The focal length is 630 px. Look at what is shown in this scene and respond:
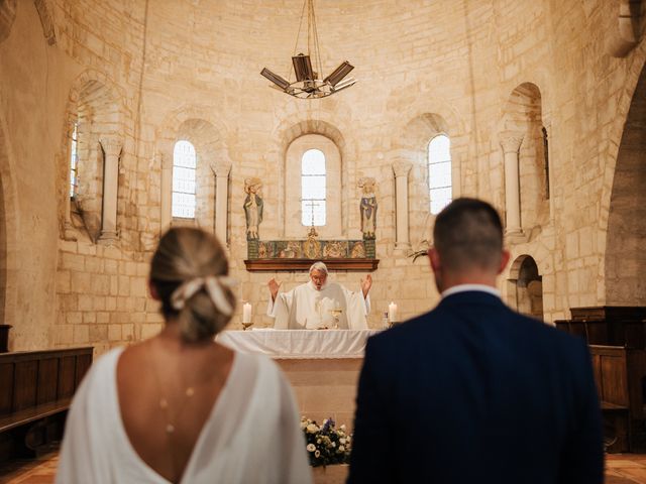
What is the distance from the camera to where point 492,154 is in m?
12.5

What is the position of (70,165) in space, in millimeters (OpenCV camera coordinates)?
(-4361, -1314, 10883)

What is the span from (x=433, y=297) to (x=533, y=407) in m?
11.7

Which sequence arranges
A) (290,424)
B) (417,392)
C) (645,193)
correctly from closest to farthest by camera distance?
(417,392)
(290,424)
(645,193)

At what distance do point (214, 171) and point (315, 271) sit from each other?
7167mm

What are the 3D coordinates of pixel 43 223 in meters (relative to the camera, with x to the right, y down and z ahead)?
(-4.30, -0.29, 9.72)

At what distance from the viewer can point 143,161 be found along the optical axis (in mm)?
12773

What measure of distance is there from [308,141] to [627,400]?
951cm

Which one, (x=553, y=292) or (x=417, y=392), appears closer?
(x=417, y=392)

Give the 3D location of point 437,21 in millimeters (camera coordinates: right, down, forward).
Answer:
(2454, -4724, 13516)

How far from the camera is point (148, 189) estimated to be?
12859 mm

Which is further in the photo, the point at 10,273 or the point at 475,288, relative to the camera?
the point at 10,273

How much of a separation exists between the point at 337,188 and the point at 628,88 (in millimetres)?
7411

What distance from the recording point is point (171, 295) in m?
1.77

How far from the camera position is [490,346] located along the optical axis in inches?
61.5

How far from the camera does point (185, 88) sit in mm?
13406

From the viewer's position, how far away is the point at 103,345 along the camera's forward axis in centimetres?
1141

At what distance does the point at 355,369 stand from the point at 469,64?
28.6ft

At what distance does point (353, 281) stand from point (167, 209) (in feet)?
13.7

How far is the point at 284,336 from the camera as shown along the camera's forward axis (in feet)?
20.5

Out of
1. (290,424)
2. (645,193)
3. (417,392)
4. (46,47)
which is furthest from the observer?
(46,47)

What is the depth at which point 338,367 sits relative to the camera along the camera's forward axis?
6305mm

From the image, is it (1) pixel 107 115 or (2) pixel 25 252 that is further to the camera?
(1) pixel 107 115
